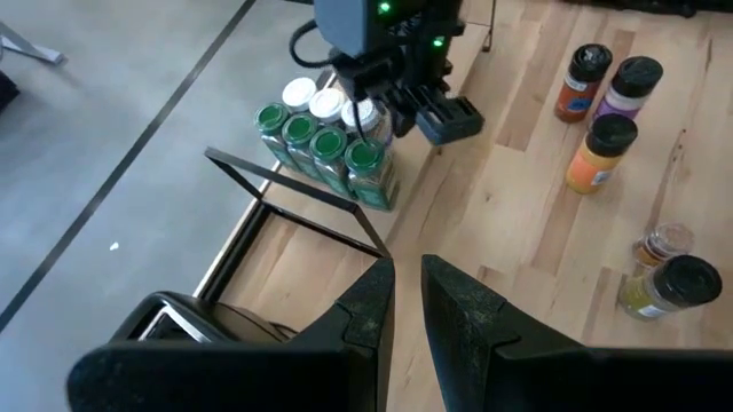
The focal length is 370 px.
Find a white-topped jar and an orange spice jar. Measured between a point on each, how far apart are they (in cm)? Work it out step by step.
White-topped jar: at (375, 118), depth ≈ 41.9 cm
Orange spice jar: at (591, 61), depth ≈ 44.4 cm
Offset across the image ≈ 27.3 cm
Depth offset = 44.4 − 41.9 = 2.5 cm
Distance = √(offset across the image² + depth offset²) = √(27.3² + 2.5²) = 27.4 cm
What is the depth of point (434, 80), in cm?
34.7
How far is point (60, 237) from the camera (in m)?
1.713
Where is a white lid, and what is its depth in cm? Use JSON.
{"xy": [299, 92], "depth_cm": 46.3}
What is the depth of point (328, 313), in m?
0.070
